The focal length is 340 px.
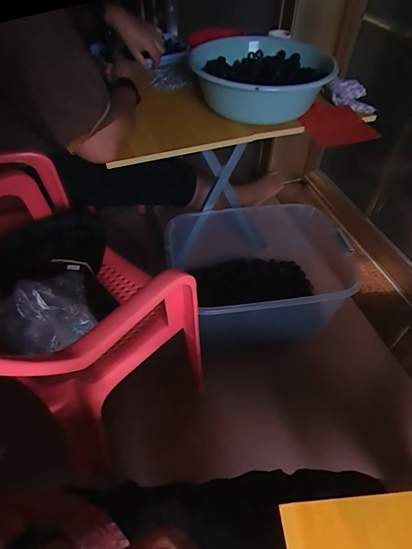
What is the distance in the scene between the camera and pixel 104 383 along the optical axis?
60.1 centimetres

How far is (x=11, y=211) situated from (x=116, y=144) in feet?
1.524

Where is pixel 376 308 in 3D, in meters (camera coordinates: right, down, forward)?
(0.557, 0.110, 1.123)

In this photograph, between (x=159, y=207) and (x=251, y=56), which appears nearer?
(x=251, y=56)

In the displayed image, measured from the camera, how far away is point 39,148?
75.7 centimetres

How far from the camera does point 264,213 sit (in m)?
1.041

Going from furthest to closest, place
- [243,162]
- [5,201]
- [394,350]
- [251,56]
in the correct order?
[243,162], [394,350], [5,201], [251,56]

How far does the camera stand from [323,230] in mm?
1037

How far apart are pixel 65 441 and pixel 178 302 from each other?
339mm

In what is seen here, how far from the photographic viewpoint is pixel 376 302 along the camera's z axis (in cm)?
111.8

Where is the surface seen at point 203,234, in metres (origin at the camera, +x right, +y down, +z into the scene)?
(-0.008, -0.121, 1.038)

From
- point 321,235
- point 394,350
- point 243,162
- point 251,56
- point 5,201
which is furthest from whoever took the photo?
point 243,162

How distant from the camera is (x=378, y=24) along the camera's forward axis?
3.368 ft

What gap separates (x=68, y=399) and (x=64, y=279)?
223mm

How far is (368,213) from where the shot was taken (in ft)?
3.882

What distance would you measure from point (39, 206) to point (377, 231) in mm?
1049

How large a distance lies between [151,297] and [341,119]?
597mm

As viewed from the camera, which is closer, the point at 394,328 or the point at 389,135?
the point at 394,328

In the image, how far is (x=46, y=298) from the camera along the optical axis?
0.550m

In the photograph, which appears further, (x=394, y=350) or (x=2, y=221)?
(x=394, y=350)

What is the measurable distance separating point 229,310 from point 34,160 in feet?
1.833

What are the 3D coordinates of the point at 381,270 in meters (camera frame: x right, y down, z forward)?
(0.602, -0.015, 1.184)

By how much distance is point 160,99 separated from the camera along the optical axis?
0.779m
